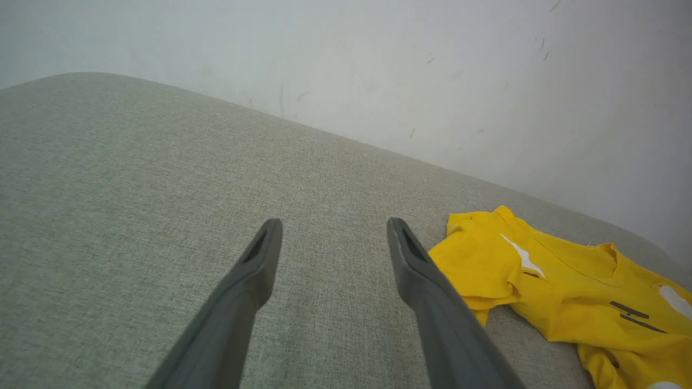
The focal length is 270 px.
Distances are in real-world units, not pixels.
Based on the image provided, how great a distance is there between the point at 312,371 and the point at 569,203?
722 mm

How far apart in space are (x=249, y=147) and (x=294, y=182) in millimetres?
72

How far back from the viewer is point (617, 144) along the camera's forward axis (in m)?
0.505

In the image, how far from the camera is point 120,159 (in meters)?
0.212

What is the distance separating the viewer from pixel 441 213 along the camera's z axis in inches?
10.94

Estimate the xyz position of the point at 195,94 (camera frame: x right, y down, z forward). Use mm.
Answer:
(-208, -136, 374)

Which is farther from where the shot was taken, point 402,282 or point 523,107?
point 523,107

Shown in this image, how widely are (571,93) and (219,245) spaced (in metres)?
0.605

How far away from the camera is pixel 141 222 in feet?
0.561

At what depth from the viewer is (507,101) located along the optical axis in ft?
1.565

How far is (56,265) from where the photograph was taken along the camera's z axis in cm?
13.8

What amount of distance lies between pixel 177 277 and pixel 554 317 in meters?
0.255

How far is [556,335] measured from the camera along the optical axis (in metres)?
0.186

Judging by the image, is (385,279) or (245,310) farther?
(385,279)

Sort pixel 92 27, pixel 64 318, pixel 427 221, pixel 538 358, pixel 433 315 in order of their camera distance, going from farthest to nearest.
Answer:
pixel 92 27, pixel 427 221, pixel 538 358, pixel 64 318, pixel 433 315

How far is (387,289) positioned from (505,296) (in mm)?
85

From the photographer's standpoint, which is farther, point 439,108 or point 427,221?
point 439,108

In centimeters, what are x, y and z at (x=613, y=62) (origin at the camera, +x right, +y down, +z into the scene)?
(46.0, -21.6, 41.8)

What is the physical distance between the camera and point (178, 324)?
0.439 feet

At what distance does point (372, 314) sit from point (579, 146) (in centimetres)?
60.2

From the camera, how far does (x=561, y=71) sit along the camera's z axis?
437 mm

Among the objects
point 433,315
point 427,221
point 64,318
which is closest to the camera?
point 433,315

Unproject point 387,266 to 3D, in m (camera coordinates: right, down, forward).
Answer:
(0.034, 0.057, 0.198)
